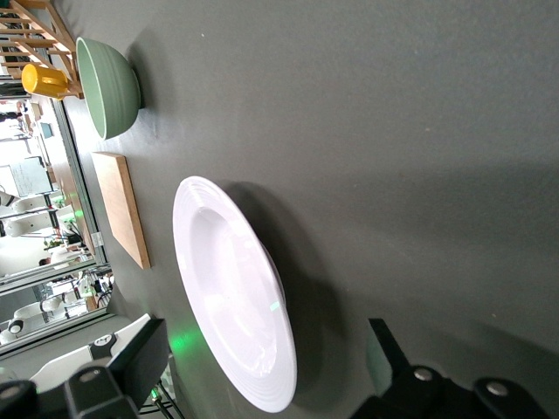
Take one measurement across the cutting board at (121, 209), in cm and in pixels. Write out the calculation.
True span ≈ 23.9 cm
Edges: (107, 152), (134, 260)
Span in pixels = √((134 - 107)² + (260 - 152)²) = 111 px
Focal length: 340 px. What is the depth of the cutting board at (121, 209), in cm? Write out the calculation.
Distance from the camera = focal length · true span / span in pixels = 340 · 23.9 / 111 = 73.2 cm
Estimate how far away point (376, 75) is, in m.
0.164
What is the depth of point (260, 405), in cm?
29.5
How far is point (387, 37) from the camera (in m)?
0.154
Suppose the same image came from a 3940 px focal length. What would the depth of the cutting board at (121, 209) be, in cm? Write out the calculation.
Distance from the camera = focal length · true span / span in pixels = 3940 · 23.9 / 111 = 848.3 cm
